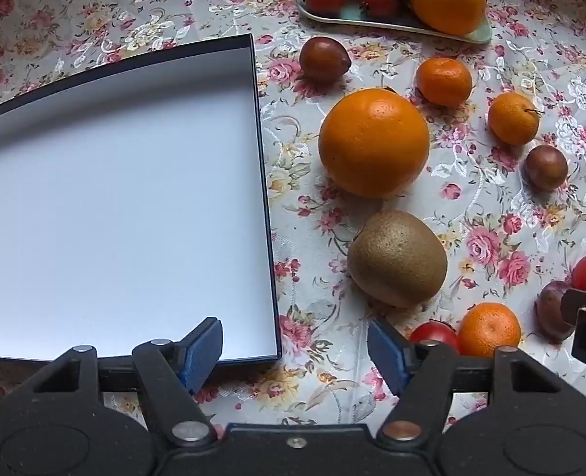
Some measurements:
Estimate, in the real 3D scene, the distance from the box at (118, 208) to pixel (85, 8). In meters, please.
Close to 0.253m.

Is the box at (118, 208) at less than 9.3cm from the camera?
No.

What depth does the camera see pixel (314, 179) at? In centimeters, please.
Around 23.4cm.

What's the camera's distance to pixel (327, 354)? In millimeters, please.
Roughly 205mm.

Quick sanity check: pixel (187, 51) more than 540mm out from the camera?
No.

